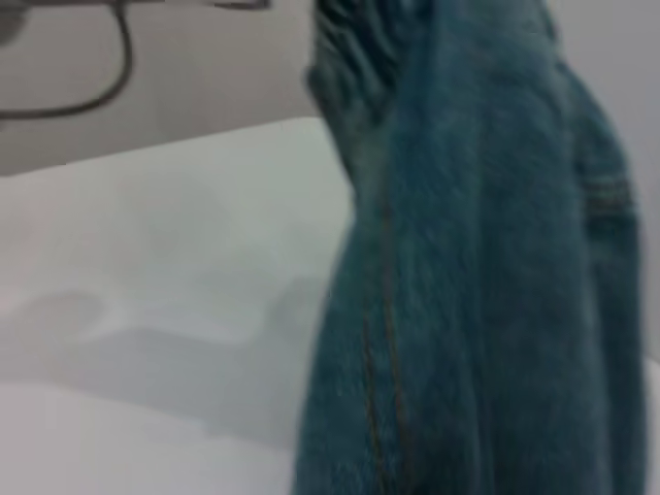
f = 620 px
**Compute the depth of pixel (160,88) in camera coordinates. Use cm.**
~86.7 cm.

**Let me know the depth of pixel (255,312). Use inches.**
~17.1 in.

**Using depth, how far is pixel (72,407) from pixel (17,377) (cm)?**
~4.9 cm.

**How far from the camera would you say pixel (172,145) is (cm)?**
~65.3 cm.

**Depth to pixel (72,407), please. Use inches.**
~14.5 in.

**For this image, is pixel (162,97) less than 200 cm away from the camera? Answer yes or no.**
Yes.

